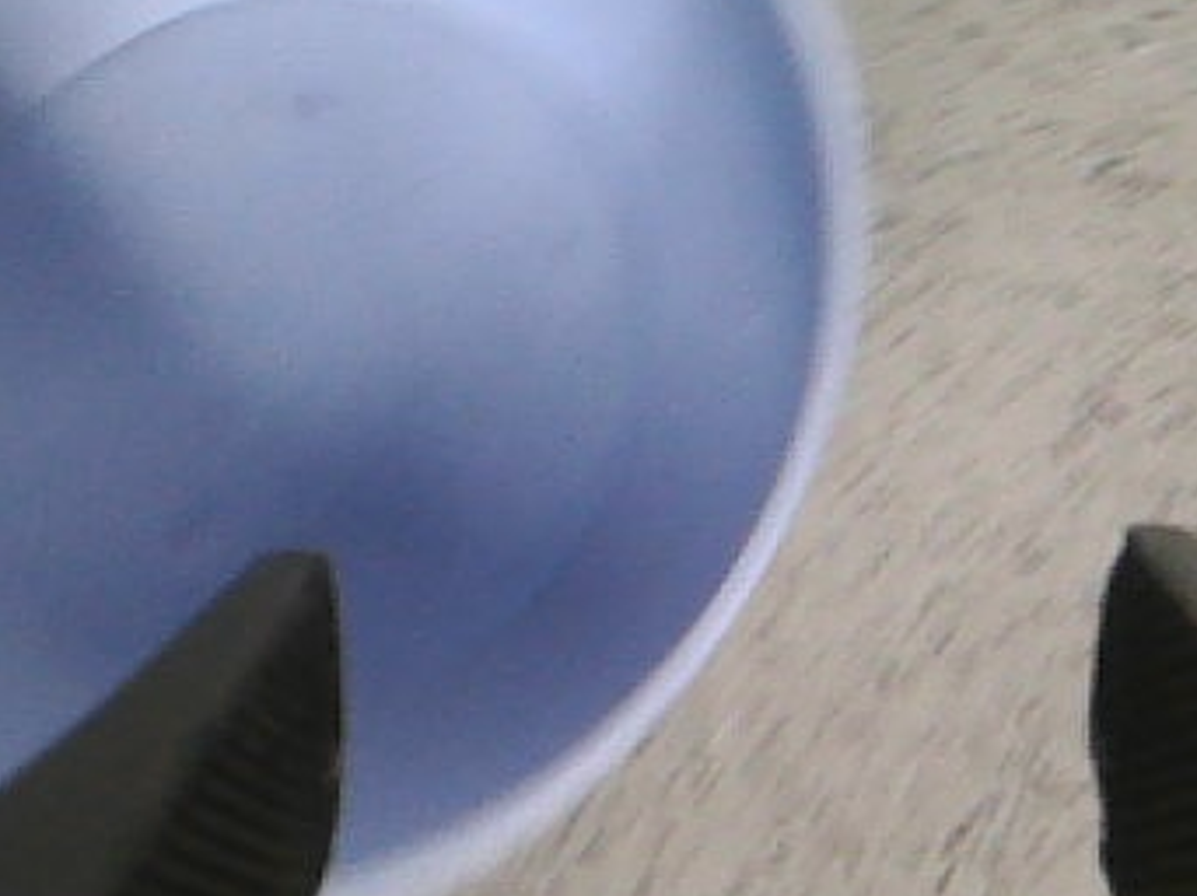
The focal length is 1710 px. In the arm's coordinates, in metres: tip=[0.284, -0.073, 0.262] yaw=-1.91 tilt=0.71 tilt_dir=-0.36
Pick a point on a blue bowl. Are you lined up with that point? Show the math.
Blue bowl: at (243, 96)
Where the gripper would land if lowered vertically: (729, 747)
Error right in the image ≈ -0.073 m
Error up in the image ≈ 0.099 m
Image right, in the arm's axes = (cos(yaw), sin(yaw)) = (cos(-1.91), sin(-1.91)) = (-0.333, -0.943)
Image up, in the arm's axes = (-sin(yaw), cos(yaw)) = (0.943, -0.333)
Move = error right × image right + error up × image up = -0.073 × (-0.333, -0.943) + 0.099 × (0.943, -0.333) = (0.118, 0.036) m
New position = tip + move = (0.284, -0.073) + (0.118, 0.036) = (0.402, -0.037) m
Length of the move = √(0.118² + 0.036²) = 0.123 m
Lined up (within 0.02 m)? 0.123 ≥ 0.02, so no
